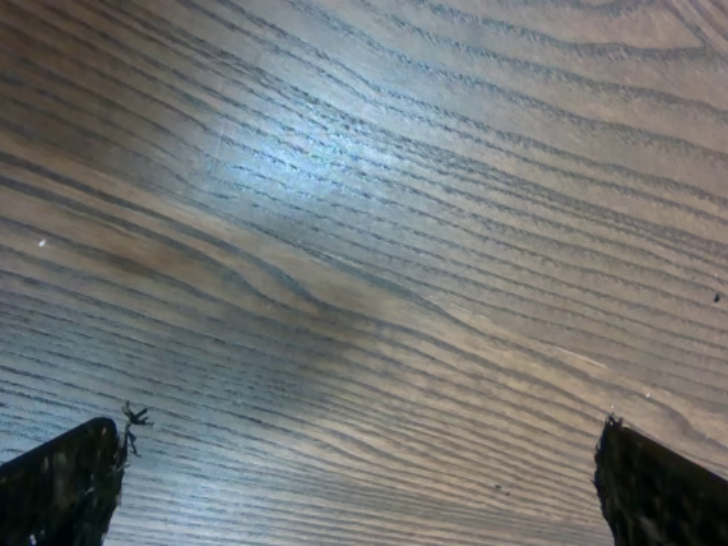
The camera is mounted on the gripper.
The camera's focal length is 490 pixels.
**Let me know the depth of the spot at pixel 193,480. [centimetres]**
15.4 centimetres from the camera.

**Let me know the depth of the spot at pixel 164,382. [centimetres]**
14.3 centimetres from the camera.

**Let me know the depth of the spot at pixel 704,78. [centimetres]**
17.6 centimetres from the camera.

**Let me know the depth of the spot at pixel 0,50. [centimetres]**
11.0 centimetres from the camera.

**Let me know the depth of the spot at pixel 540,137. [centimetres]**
16.1 centimetres from the camera.

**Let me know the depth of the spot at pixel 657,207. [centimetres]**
18.5 centimetres from the camera.

